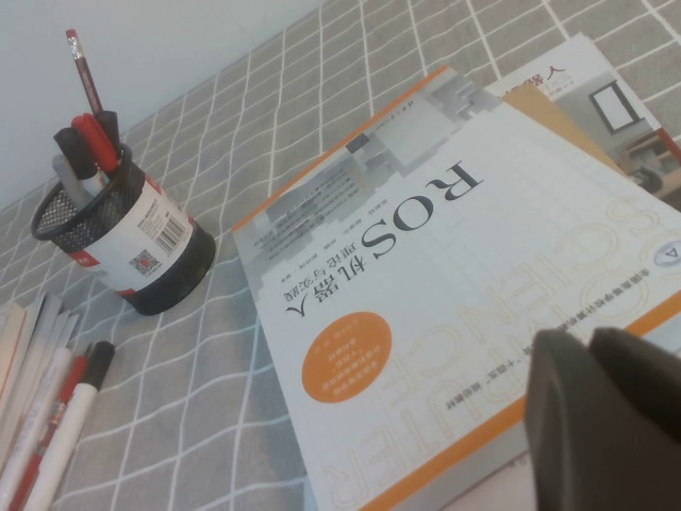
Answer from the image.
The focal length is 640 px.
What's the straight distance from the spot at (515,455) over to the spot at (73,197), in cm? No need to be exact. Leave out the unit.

35

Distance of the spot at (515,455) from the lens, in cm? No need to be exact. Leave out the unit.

24

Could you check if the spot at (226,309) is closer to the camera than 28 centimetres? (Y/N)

N

